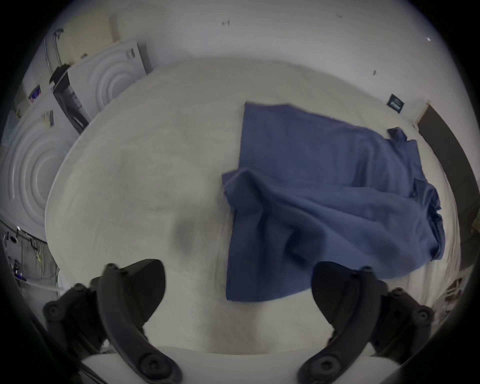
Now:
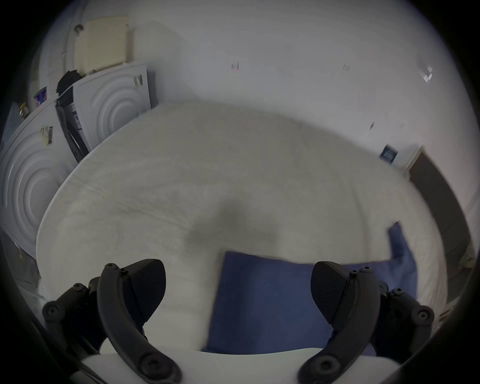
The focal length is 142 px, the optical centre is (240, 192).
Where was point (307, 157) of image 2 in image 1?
[308, 85]
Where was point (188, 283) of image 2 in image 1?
[189, 179]
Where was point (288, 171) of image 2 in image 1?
[289, 92]
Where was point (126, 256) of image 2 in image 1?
[126, 173]
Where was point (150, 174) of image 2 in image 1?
[153, 108]
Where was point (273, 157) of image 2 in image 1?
[272, 83]
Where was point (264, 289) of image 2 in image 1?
[278, 179]
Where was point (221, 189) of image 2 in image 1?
[223, 103]
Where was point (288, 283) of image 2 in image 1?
[305, 174]
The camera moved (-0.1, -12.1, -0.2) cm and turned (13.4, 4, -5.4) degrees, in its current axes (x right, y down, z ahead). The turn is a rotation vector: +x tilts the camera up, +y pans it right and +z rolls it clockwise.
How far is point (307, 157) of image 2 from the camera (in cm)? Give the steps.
Match in image 1: (308, 85)
Lens distortion: too large to triangulate
Depth by eye: about 43.8 cm
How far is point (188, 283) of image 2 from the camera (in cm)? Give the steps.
Match in image 1: (189, 179)
Lens distortion: too large to triangulate
Depth by eye: about 17.9 cm
